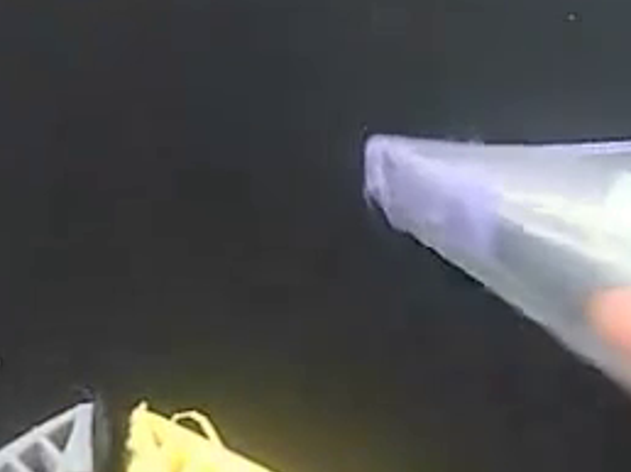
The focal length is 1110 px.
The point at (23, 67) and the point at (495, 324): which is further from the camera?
point at (23, 67)

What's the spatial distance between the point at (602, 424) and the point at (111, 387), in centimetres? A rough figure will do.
12

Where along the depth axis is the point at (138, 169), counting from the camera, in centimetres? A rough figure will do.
33

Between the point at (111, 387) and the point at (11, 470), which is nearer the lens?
point at (11, 470)

